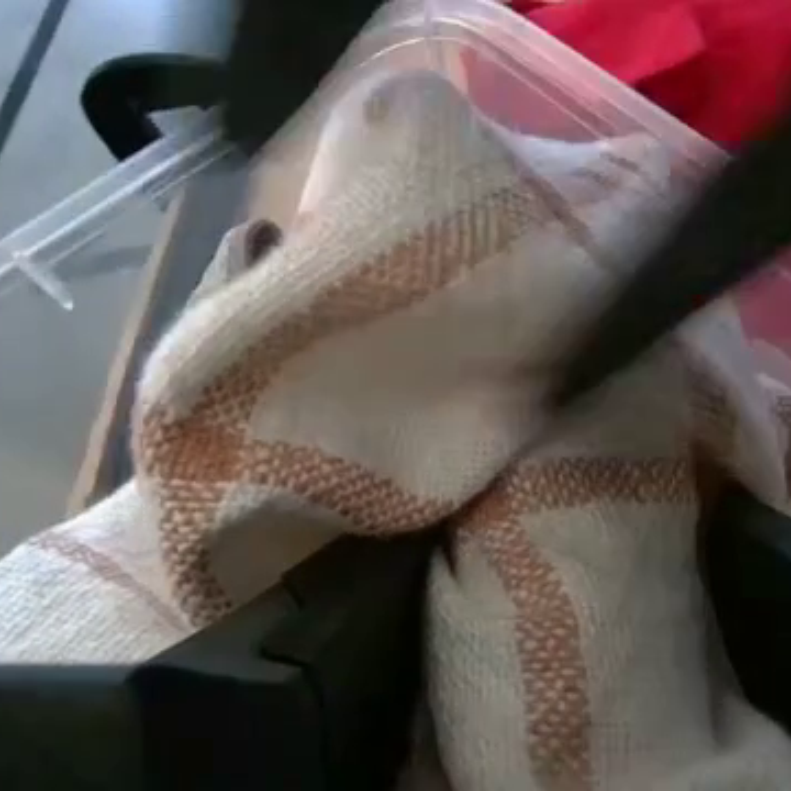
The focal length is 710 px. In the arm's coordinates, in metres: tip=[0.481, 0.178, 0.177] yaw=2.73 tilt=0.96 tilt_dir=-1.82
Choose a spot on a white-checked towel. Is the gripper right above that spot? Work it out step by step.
White-checked towel: pixel (387, 418)
Spot straight below the gripper: (566, 525)
Error right in the picture ≈ -0.017 m
Error up in the picture ≈ 0.002 m
Picture right, in the arm's axes = (cos(yaw), sin(yaw)) = (cos(2.73), sin(2.73)) = (-0.916, 0.400)
Picture up, in the arm's axes = (-sin(yaw), cos(yaw)) = (-0.400, -0.916)
Move = error right × picture right + error up × picture up = -0.017 × (-0.916, 0.400) + 0.002 × (-0.400, -0.916) = (0.015, -0.009) m
New position = tip + move = (0.481, 0.178) + (0.015, -0.009) = (0.496, 0.169) m
Length of the move = √(0.015² + (-0.009)²) = 0.017 m
Lined up (within 0.02 m)? 0.017 < 0.02, so yes
